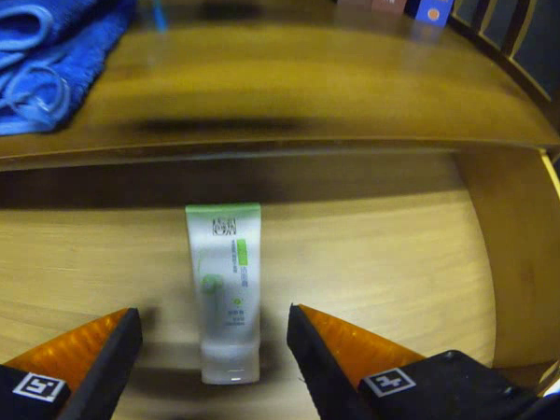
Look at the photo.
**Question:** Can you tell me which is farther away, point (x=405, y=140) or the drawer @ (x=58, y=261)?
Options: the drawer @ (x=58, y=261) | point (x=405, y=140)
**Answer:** the drawer @ (x=58, y=261)

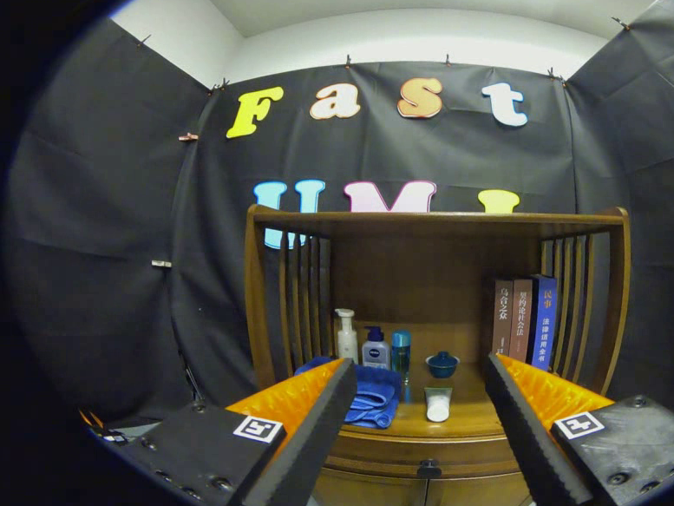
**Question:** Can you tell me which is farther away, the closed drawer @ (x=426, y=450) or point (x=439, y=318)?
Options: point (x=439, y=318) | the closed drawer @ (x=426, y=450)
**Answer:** point (x=439, y=318)

